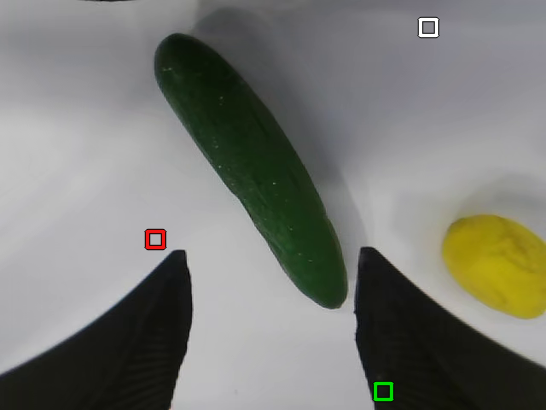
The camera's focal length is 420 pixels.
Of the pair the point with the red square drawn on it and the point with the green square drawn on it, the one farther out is the point with the red square drawn on it.
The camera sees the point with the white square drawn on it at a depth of 28.9 centimeters.
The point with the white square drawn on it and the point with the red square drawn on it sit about 23.6 centimeters from each other.
